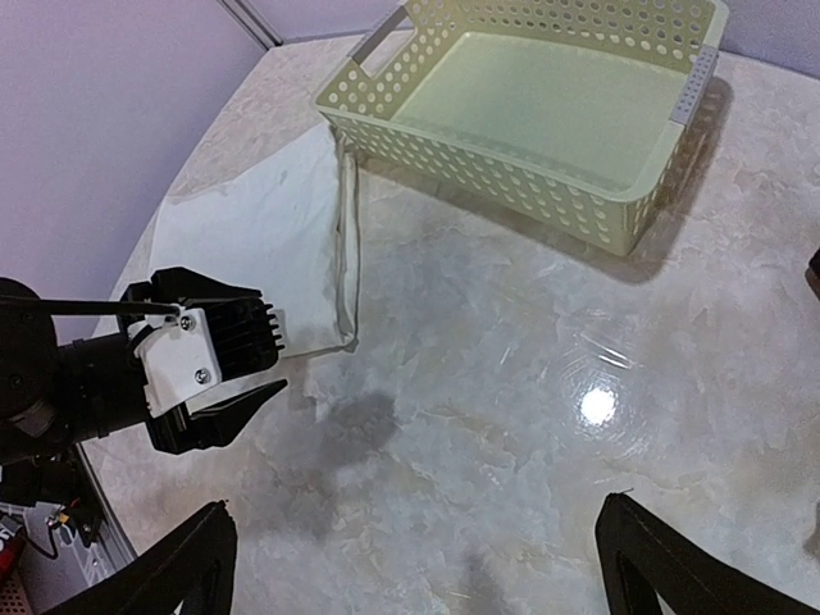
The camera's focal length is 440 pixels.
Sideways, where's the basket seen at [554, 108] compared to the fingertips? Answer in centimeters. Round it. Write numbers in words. twelve centimetres right
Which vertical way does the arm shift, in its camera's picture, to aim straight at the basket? up
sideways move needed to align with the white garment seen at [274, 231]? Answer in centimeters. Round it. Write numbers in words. thirteen centimetres left
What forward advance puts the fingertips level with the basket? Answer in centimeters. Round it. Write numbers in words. thirty-one centimetres
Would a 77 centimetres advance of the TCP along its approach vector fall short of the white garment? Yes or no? no
